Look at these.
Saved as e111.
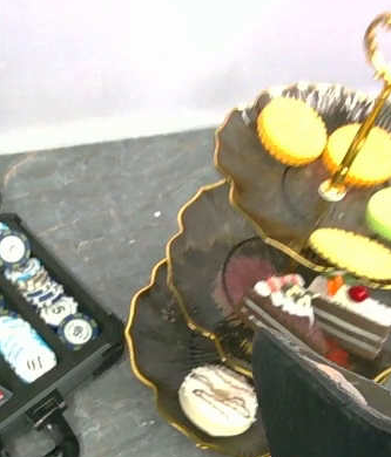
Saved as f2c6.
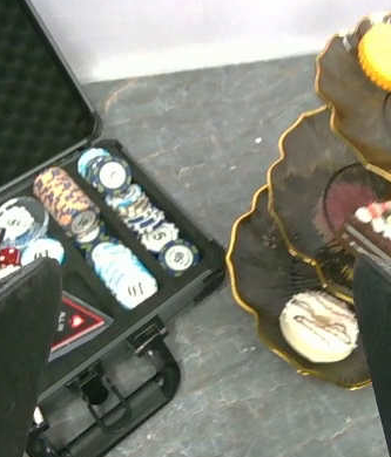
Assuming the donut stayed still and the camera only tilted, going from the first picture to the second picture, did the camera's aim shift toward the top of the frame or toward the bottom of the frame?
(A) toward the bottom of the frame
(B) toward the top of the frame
A
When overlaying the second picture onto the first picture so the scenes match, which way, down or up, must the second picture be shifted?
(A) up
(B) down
B
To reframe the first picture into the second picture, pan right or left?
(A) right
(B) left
B
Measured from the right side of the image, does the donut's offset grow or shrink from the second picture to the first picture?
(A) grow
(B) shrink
A
